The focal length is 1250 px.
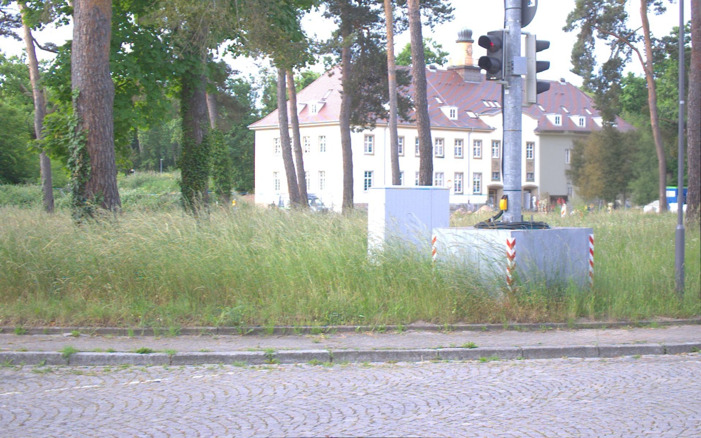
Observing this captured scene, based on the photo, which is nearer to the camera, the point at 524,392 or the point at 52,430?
the point at 52,430

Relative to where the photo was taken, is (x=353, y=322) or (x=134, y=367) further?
(x=353, y=322)

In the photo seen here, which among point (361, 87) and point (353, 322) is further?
point (361, 87)

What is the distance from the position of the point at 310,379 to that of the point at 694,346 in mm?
4521

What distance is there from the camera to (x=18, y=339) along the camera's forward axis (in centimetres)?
1336

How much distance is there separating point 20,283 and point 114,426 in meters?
6.34

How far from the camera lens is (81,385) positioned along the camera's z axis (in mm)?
10904

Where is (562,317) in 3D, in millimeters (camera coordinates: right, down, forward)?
(2462, 1166, 14350)

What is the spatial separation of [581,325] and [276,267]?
357 cm

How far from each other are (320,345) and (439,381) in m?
2.52

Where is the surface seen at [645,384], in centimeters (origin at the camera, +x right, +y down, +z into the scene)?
(254, 144, 1066)

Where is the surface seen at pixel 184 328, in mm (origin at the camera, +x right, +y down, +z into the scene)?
(-1774, 1231, 13611)

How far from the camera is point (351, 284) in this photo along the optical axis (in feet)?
47.4

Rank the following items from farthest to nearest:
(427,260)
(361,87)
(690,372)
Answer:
(361,87) > (427,260) > (690,372)

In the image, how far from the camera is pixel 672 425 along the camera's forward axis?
853 centimetres

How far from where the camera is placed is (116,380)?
445 inches

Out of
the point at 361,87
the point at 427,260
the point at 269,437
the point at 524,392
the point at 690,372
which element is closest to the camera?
the point at 269,437

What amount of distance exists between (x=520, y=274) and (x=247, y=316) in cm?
320

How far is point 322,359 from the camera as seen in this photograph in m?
12.4

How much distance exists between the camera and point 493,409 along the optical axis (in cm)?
928

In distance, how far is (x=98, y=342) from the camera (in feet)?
43.8

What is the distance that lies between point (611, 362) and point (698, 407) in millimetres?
3274

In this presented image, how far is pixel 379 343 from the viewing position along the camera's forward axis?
13247mm
